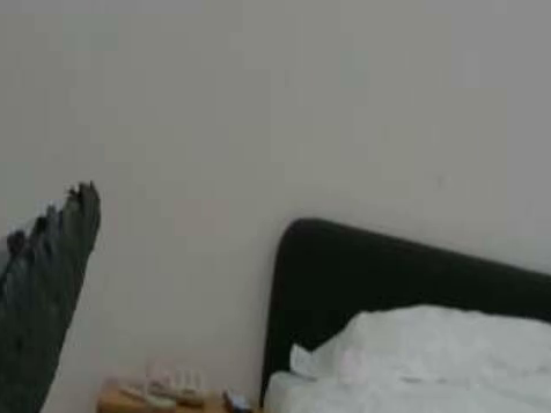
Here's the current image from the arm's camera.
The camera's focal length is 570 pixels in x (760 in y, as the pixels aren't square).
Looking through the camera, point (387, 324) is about 129 centimeters away.
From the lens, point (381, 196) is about 169 centimeters away.
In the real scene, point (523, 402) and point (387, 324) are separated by 32 centimeters, point to point.
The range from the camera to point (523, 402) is 108 centimeters.
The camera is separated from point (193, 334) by 154 centimeters.
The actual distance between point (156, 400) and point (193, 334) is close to 33 centimeters.
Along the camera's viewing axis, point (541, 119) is 184 centimeters out.
